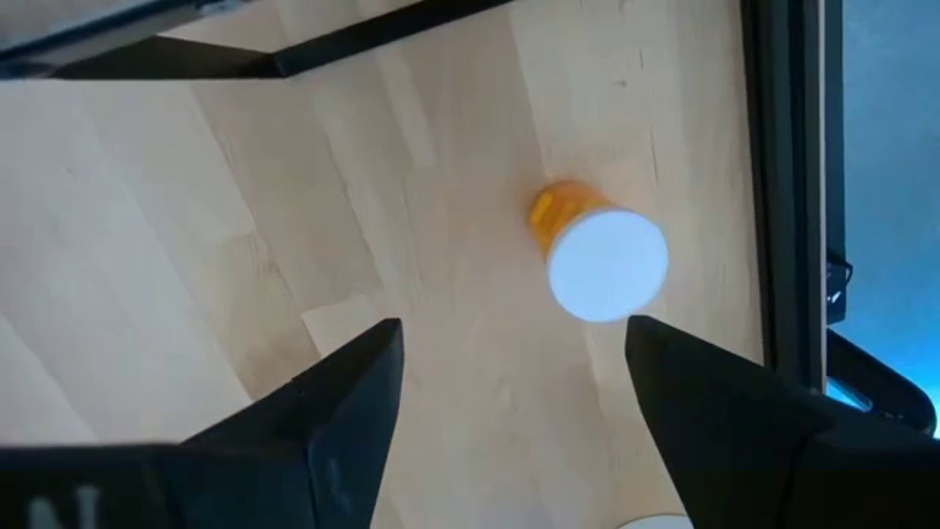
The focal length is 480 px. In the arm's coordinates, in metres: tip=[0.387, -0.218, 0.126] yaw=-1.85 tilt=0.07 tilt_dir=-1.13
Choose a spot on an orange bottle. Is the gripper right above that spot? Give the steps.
Orange bottle: at (595, 253)
Going straight down, the gripper lands at: (472, 223)
Error right in the image ~ 0.041 m
Error up in the image ~ 0.002 m
Image right, in the arm's axes = (cos(yaw), sin(yaw)) = (cos(-1.85), sin(-1.85)) = (-0.276, -0.961)
Image up, in the arm's axes = (-sin(yaw), cos(yaw)) = (0.961, -0.276)
Move = error right * image right + error up * image up = 0.041 * (-0.276, -0.961) + 0.002 * (0.961, -0.276) = (-0.009, -0.040) m
Target = tip + move = (0.387, -0.218) + (-0.009, -0.040) = (0.378, -0.258) m
Length of the move = sqrt((-0.009)**2 + (-0.040)**2) = 0.041 m
Lined up (within 0.02 m)? 0.041 >= 0.02, so no
